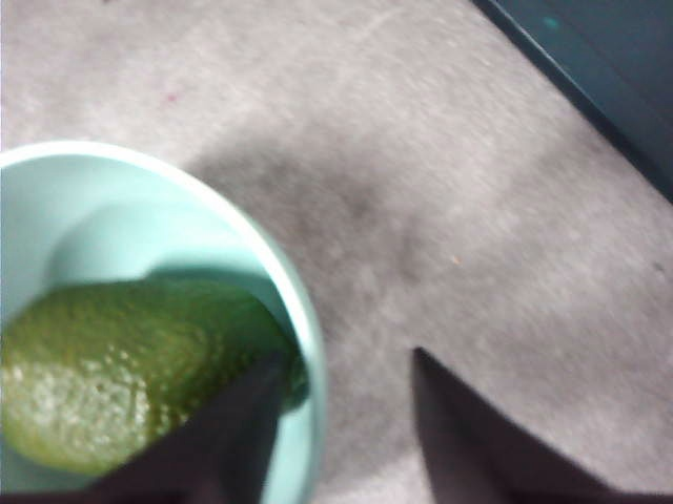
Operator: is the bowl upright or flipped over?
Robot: upright
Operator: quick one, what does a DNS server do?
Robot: It translates domain names into IP addresses.
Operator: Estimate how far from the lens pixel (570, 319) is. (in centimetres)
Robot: 14.1 centimeters
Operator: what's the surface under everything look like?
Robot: It's a mottled grey surface with some darker patches.
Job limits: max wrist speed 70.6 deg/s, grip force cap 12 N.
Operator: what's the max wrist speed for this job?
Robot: The max wrist speed is 70.6 deg/s.
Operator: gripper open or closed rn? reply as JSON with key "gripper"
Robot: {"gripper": "open"}
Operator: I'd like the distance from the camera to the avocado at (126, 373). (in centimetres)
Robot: 10.7 centimeters
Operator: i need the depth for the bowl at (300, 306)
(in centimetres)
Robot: 9.9 centimeters
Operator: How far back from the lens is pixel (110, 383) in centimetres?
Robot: 10.6 centimeters
